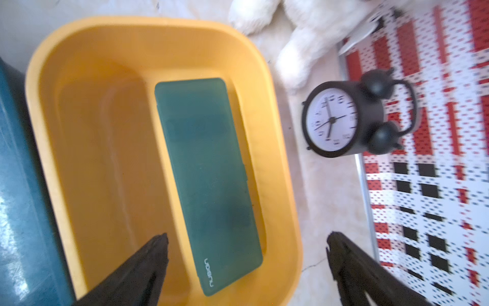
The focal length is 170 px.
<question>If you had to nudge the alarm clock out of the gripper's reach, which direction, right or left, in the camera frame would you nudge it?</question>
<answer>right</answer>
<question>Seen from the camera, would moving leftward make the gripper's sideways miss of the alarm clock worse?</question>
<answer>yes</answer>
